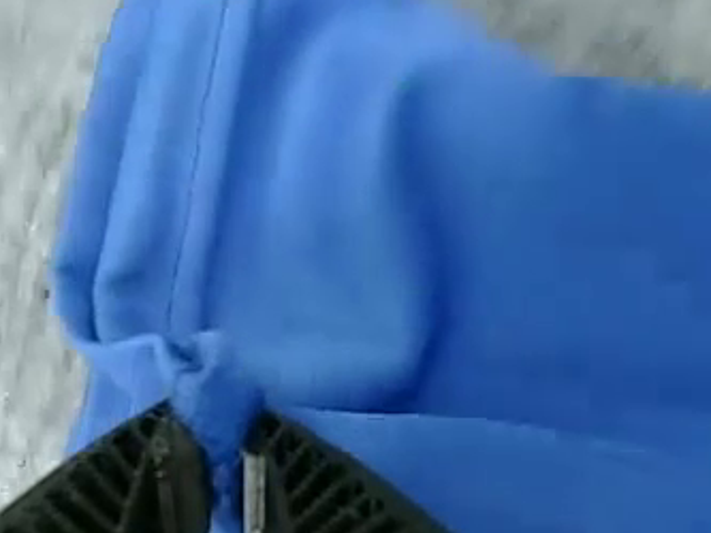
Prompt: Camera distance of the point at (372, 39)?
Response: 172 millimeters.

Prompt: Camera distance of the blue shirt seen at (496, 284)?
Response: 173 millimeters.

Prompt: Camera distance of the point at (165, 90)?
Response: 170 millimeters.

